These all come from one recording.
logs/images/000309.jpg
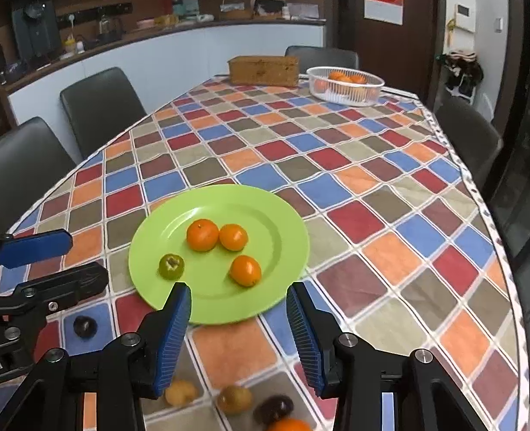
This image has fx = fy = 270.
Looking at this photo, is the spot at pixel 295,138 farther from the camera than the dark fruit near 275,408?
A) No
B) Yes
B
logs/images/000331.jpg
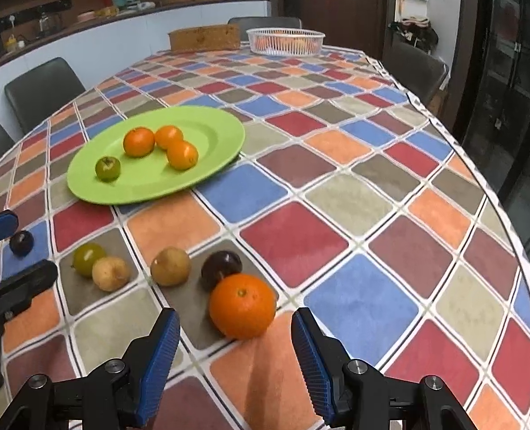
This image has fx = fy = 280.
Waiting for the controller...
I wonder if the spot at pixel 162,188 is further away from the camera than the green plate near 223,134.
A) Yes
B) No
B
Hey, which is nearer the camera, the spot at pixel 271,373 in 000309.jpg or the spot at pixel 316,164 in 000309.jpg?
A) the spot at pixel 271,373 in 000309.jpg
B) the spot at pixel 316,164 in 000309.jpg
A
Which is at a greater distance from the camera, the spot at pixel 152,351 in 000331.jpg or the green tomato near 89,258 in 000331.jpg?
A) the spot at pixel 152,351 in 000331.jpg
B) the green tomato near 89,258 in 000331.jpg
B
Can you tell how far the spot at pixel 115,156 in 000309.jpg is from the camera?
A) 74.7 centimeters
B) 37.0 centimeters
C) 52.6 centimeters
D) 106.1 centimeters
C
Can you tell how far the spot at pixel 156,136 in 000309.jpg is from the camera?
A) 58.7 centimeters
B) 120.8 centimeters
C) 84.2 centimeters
A
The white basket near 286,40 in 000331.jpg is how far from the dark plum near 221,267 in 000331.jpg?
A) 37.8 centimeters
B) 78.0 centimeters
B
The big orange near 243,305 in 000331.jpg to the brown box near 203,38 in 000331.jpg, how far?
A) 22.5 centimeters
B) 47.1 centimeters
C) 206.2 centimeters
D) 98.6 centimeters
D
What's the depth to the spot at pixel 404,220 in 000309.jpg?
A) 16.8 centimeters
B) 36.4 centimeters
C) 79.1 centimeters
B
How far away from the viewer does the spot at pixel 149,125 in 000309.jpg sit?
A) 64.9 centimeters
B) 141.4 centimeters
A
